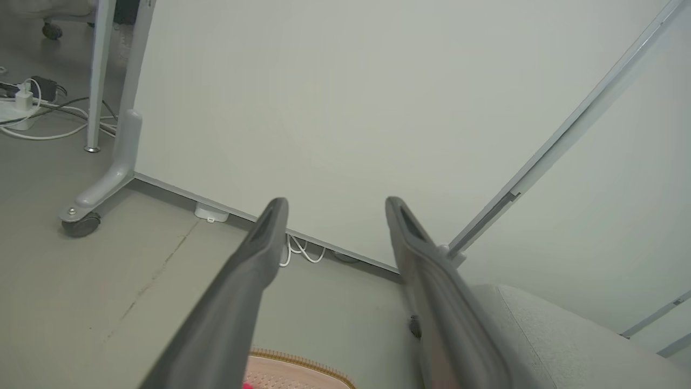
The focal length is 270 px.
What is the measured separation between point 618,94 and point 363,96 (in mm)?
660

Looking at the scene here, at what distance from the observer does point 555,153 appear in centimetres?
73.8

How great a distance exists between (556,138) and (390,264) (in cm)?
62.2

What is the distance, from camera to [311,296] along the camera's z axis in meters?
0.759

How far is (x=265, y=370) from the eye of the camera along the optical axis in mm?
444

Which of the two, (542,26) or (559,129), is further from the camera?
(559,129)

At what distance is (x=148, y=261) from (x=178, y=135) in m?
0.311

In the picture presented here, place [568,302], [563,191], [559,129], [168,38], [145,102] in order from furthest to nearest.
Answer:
[568,302] > [563,191] > [559,129] > [145,102] > [168,38]

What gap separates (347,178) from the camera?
0.739m

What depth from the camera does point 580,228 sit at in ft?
2.906

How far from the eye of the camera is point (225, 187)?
2.409 feet

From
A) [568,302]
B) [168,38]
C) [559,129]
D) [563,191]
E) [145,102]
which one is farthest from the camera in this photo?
[568,302]

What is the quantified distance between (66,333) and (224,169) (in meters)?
0.440

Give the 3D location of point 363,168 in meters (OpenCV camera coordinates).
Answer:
(0.049, -0.049, 0.728)

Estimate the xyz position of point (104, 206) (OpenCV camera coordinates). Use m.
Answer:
(-0.618, 0.053, 0.658)

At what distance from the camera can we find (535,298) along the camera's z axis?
64.0cm

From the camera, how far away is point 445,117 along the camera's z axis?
2.195 ft

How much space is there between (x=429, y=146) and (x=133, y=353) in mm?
775

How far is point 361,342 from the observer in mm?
722

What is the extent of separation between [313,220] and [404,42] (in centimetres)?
52.7

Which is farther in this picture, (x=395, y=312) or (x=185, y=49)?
(x=395, y=312)

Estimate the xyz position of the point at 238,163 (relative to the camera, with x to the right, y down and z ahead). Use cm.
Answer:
(-28.4, -6.0, 69.9)

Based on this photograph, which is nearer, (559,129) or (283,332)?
(283,332)
